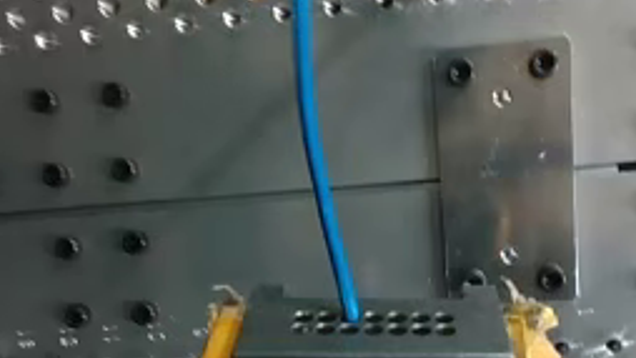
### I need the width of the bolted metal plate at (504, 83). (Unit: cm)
~4.9cm.

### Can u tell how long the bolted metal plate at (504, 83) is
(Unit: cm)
~8.9cm.

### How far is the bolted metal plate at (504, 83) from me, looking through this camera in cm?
~28.3cm.

